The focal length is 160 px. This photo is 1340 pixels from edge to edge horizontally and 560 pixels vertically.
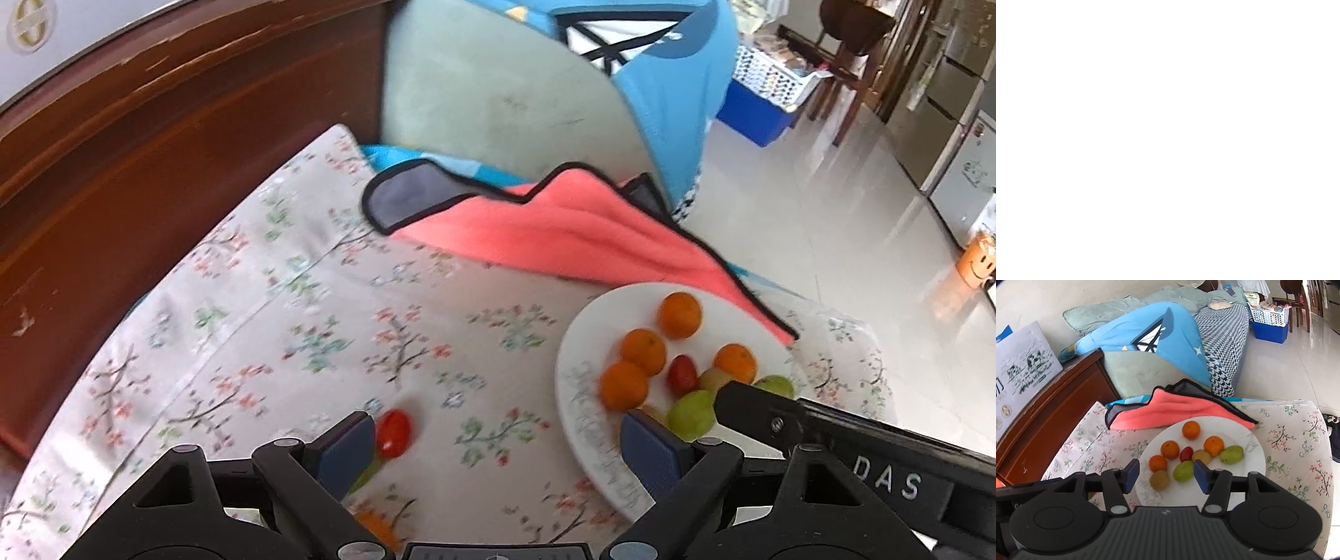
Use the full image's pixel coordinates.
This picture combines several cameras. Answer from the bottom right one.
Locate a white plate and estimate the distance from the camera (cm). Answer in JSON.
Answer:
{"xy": [1252, 465], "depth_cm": 20.5}

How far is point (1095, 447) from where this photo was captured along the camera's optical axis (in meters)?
0.38

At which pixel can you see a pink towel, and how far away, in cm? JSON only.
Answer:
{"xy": [1181, 410], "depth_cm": 33.4}

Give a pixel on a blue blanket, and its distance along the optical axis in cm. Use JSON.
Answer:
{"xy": [1147, 333], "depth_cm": 32.7}

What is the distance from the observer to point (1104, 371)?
1.580 feet

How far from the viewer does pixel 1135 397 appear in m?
0.50

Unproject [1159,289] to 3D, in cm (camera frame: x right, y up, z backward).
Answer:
(-5.8, 124.9, -108.4)

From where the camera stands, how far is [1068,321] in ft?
1.84

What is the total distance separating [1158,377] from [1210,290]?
1.78 metres

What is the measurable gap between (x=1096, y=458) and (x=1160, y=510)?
0.33m

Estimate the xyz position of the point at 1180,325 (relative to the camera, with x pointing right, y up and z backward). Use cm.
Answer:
(3.1, 20.7, -28.9)

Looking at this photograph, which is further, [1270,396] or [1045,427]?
[1270,396]

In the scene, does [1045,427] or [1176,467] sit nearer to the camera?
[1176,467]

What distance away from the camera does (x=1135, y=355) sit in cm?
39.1

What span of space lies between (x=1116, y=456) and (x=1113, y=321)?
351 mm

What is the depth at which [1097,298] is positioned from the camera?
70.2 centimetres

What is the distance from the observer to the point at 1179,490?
8.92 inches

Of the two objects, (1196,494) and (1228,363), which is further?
(1228,363)

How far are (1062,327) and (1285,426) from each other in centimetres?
95.1

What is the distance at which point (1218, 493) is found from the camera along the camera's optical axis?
6.8 centimetres

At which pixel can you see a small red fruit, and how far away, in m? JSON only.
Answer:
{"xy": [1186, 454], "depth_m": 0.249}
